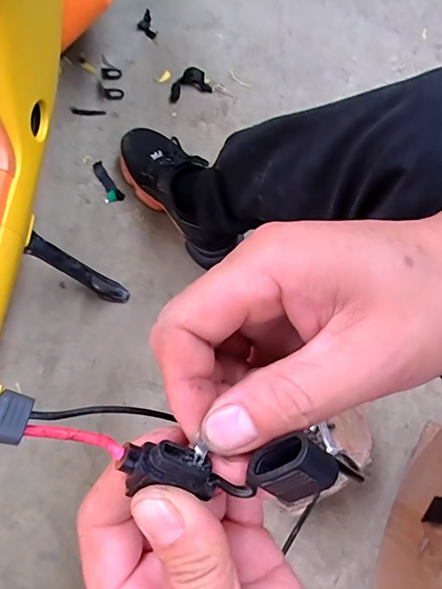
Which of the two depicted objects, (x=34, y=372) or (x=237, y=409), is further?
(x=34, y=372)

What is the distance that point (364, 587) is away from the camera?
1.849 ft

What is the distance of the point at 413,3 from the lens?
35.31 inches

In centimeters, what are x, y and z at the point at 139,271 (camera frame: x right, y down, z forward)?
(-12.9, -3.7, 68.6)

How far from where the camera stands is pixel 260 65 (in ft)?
2.707

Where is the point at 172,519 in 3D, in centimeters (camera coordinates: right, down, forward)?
(-1.5, 6.9, 13.3)

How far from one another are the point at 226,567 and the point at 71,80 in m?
0.882

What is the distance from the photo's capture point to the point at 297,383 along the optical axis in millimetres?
134

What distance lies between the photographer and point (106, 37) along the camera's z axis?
83.7cm

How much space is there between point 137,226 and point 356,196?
0.448 m

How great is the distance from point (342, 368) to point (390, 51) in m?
0.921

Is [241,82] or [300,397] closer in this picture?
[300,397]

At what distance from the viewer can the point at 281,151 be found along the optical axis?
1.407ft

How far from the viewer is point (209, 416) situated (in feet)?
0.463

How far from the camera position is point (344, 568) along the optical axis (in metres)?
0.566

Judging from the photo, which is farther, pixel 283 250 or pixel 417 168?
pixel 417 168

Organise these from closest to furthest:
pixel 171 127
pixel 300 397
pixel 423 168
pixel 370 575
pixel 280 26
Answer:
pixel 300 397 < pixel 423 168 < pixel 370 575 < pixel 171 127 < pixel 280 26

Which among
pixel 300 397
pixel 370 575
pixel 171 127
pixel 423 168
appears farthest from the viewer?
pixel 171 127

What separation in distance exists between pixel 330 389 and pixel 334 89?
825 mm

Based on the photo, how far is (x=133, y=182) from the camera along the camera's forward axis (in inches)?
28.35

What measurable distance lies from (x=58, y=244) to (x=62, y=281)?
0.063m

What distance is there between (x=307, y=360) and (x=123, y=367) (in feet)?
1.789

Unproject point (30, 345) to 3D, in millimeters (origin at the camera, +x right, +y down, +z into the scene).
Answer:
(-288, 76, 653)
